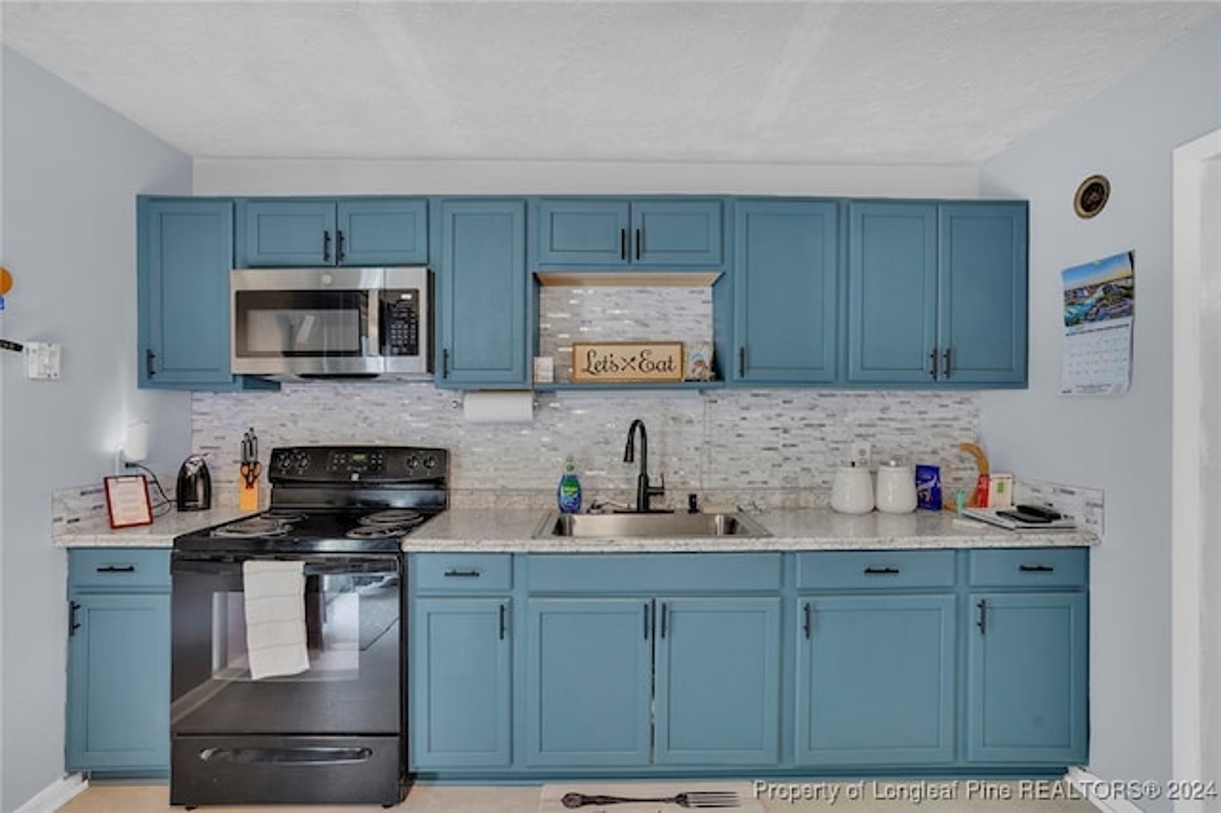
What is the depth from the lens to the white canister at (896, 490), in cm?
286.7
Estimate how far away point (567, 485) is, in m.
2.898
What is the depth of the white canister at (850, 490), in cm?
288.1
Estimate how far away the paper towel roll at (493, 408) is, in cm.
287.1
